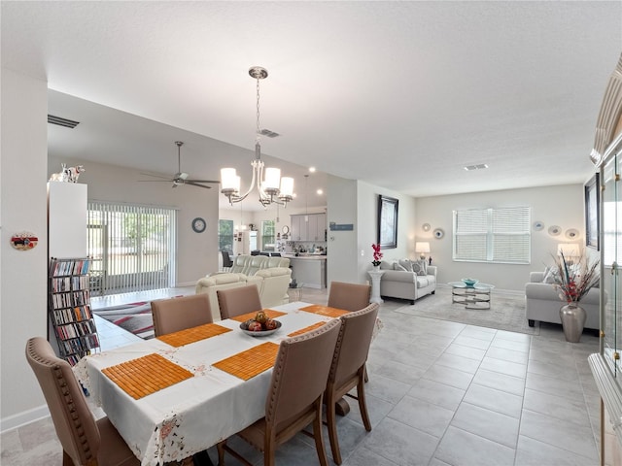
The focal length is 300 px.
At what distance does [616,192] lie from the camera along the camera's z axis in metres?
1.39

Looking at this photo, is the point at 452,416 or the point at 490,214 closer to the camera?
the point at 452,416

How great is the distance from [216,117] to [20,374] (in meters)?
2.66

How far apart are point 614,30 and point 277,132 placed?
9.01 ft

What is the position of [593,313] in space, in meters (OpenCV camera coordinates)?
(3.86, 1.10, 4.07)

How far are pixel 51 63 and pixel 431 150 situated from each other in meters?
4.05

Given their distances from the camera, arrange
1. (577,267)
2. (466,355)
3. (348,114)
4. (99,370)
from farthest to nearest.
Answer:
1. (577,267)
2. (466,355)
3. (348,114)
4. (99,370)

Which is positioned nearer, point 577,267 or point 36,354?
point 36,354

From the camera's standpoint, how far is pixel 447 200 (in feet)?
27.0

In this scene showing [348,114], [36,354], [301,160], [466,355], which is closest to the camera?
[36,354]

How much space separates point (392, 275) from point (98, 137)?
19.0ft

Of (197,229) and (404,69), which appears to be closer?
(404,69)

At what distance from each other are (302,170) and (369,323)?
5.16 m

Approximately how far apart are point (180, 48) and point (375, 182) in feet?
16.6

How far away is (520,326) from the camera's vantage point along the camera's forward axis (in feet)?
15.1

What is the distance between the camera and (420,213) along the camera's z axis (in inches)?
344

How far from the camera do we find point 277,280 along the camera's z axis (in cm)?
469

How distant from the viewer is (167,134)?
4.46 metres

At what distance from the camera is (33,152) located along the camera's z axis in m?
2.28

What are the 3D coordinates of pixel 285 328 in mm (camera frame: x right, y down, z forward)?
(-194, 723, 2248)

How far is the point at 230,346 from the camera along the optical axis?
1888 mm

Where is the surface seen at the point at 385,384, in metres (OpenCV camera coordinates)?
(0.71, 1.45, 2.83)

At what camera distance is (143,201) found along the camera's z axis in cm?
703
